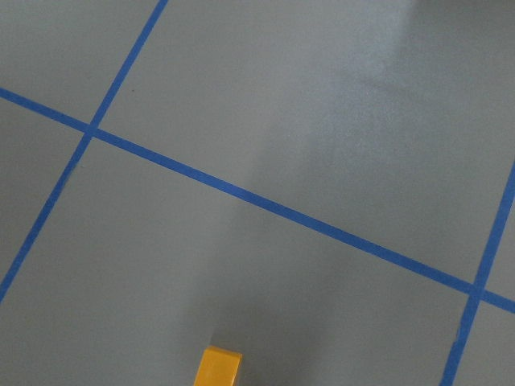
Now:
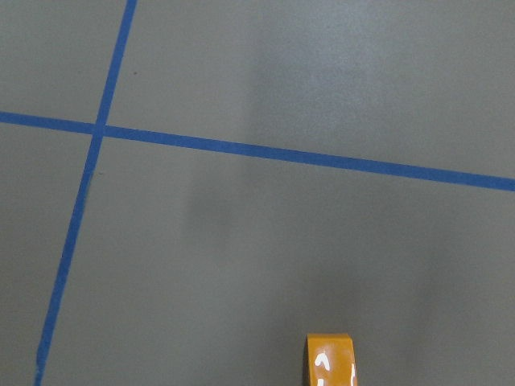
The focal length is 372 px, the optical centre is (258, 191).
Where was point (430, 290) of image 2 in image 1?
[320, 336]
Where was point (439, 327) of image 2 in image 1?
[319, 369]
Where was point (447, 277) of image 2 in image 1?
[337, 329]
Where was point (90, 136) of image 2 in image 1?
[81, 133]
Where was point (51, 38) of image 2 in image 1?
[73, 43]
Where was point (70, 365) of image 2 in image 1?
[13, 319]
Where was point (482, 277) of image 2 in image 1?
[366, 337]
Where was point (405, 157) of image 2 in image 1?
[332, 219]
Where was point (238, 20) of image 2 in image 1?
[229, 68]
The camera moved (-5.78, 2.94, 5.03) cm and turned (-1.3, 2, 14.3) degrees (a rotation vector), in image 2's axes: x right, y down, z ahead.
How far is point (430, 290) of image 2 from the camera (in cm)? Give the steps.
In image 1: (320, 336)
Lens distortion: small
With the camera's turn undone = (320, 336) rotated by (1.3, -2, -14.3) degrees = (339, 308)
Disparity in x = 339 - 430 = -91 px
Pixels from centre = 339 - 258 = 81 px
Depth = (focal length × move right - pixels from centre × move ahead) / disparity = (372 × (-5.78) - 81 × 5.03) / (-91) = (-2150.16 - 407.43) / (-91) = -2557.59 / (-91) = 28.1 cm
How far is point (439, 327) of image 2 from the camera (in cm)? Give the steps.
In image 1: (319, 369)
Lens distortion: small
With the camera's turn undone = (319, 369) rotated by (1.3, -2, -14.3) degrees = (346, 339)
Disparity in x = 346 - 439 = -93 px
Pixels from centre = 346 - 258 = 88 px
Depth = (focal length × move right - pixels from centre × move ahead) / disparity = (372 × (-5.78) - 88 × 5.03) / (-93) = (-2150.16 - 442.64) / (-93) = -2592.8 / (-93) = 27.9 cm
